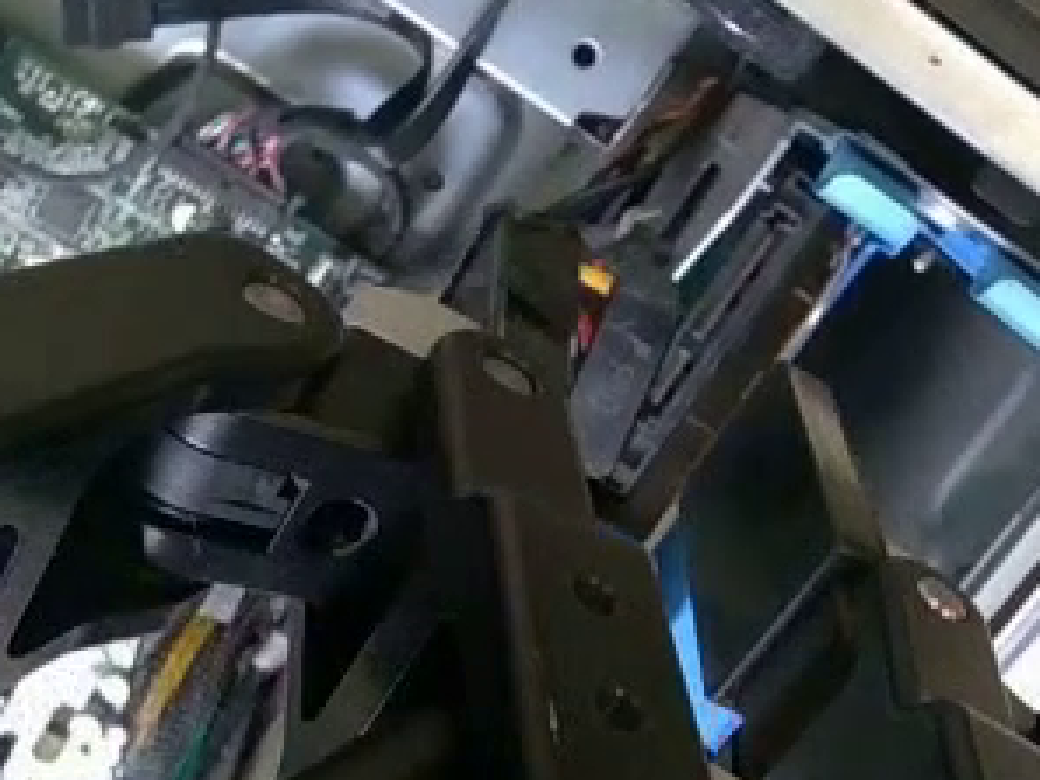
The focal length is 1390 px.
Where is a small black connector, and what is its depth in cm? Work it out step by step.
Position in the image: (103, 15)
Edge pixels: (61, 13), (159, 13)
Size in the image = 159 - 61 = 98 px
Real size ≈ 2.0 cm
Depth = focal length × real size / size in the image = 1390 × 2.0 / 98 = 28.4 cm
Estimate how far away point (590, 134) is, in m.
0.267
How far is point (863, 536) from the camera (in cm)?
12.8
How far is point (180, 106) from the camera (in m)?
0.336
